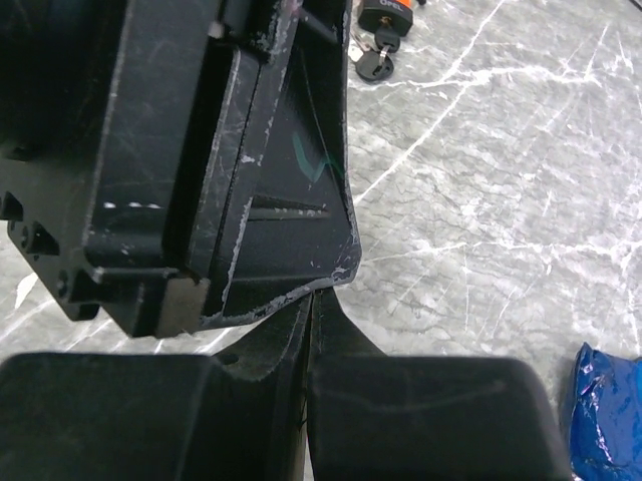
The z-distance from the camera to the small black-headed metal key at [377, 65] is 12.6 inches.
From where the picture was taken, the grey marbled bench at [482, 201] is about 13.0 inches away.
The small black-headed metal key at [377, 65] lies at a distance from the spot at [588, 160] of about 9.1 inches.
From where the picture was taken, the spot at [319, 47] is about 3.4 inches away.
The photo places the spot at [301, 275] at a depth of 4.7 inches.
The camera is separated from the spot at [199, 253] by 2.8 inches.
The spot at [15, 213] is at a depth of 3.2 inches.
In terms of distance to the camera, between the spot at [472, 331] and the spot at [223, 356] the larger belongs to the spot at [472, 331].
